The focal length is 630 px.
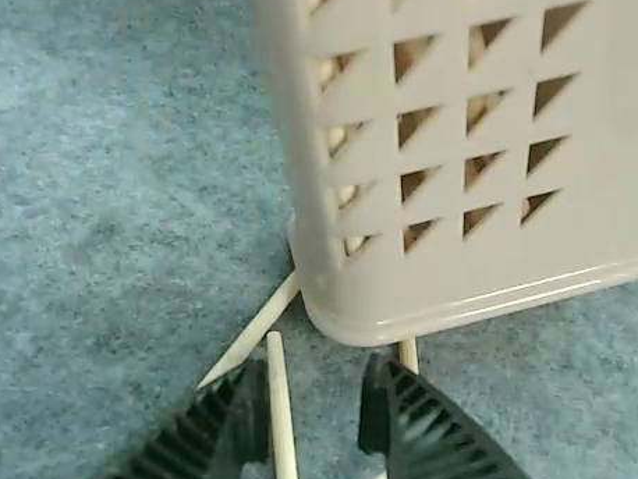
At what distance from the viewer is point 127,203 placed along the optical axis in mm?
228

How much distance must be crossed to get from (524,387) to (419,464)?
129mm

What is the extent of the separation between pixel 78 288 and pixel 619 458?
183 mm

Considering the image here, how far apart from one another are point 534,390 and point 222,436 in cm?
14.1

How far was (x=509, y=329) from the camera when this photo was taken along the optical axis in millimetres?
226

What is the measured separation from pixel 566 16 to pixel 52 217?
0.17m

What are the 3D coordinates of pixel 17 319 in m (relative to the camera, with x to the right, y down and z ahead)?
(-0.092, 0.024, 0.193)

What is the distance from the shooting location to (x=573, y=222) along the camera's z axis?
14.7 centimetres

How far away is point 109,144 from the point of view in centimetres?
24.4

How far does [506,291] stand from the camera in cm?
15.6

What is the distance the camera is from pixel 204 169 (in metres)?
0.24

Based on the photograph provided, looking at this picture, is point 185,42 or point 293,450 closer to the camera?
point 293,450

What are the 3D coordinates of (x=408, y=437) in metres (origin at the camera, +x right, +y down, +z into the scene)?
(0.015, 0.033, 0.102)

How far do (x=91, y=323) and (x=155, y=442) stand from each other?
0.352 ft

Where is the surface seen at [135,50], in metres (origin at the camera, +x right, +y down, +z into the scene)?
(-0.081, -0.083, 0.281)

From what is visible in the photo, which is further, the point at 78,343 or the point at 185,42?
the point at 185,42

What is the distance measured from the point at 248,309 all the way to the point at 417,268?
8.1 cm

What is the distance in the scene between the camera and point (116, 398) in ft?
0.60

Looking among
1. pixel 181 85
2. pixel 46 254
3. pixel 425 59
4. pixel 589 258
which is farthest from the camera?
pixel 181 85

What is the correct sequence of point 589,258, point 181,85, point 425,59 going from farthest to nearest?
point 181,85 > point 589,258 > point 425,59

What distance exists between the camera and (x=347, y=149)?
4.88 inches

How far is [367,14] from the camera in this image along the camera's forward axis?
0.11 metres
